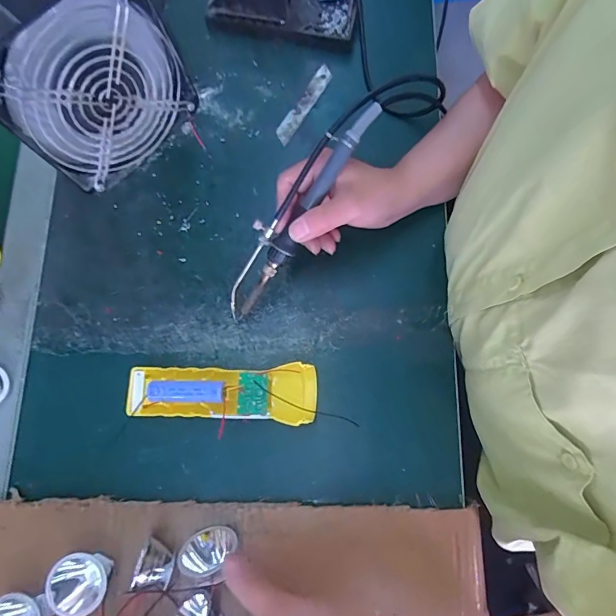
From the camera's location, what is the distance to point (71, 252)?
41.4cm

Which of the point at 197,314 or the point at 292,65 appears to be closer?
the point at 197,314

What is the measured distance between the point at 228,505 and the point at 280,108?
0.392 m

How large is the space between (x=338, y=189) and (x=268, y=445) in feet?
0.751

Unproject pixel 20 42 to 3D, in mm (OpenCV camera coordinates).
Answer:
(-188, -174, 291)

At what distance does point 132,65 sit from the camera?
1.168ft

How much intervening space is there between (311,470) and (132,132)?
352mm

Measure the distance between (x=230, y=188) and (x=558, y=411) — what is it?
34.7 cm

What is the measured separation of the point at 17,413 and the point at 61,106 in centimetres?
26.3

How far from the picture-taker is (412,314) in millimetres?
368

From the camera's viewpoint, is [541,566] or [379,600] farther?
[379,600]

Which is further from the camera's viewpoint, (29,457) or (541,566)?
(29,457)

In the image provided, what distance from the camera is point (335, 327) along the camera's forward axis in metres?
0.371

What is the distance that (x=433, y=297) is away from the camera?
37.2 centimetres

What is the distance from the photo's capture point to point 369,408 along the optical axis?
0.354m

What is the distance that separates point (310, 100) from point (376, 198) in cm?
17.6

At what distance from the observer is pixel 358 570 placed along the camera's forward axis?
303mm

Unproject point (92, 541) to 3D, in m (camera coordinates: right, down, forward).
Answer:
(-0.177, 0.195, 0.334)

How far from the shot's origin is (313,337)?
37.1 cm

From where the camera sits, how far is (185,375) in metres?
0.356

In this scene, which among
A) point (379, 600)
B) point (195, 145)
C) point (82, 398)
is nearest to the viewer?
point (379, 600)

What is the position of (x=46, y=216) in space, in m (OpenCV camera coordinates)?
(-0.254, -0.088, 0.420)

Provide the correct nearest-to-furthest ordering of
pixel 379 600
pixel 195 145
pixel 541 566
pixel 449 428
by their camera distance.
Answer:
pixel 541 566, pixel 379 600, pixel 449 428, pixel 195 145
